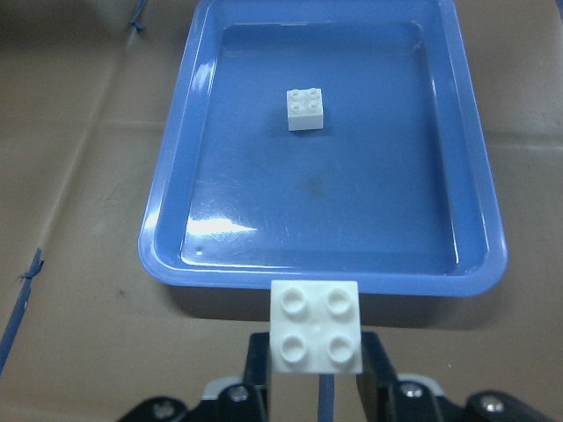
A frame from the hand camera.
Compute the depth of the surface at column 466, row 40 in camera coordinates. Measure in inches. around 16.7 inches
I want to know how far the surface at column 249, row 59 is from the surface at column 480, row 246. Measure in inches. around 11.5 inches
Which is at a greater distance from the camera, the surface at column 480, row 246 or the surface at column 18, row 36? the surface at column 18, row 36
